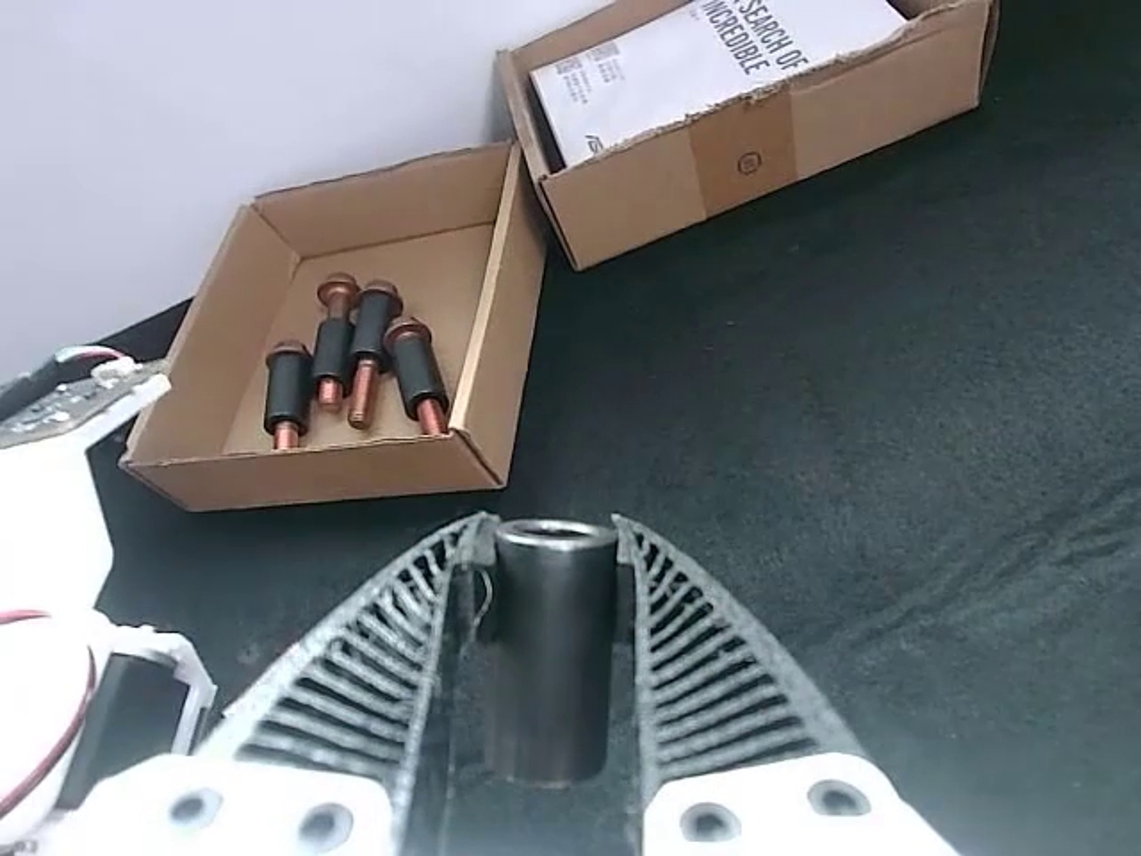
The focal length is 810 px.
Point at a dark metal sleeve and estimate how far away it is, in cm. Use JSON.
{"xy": [555, 676], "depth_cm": 12.2}
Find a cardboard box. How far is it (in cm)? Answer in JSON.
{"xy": [507, 270], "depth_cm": 32.6}
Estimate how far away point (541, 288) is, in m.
0.37
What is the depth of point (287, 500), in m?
0.33
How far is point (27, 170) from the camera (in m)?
0.39
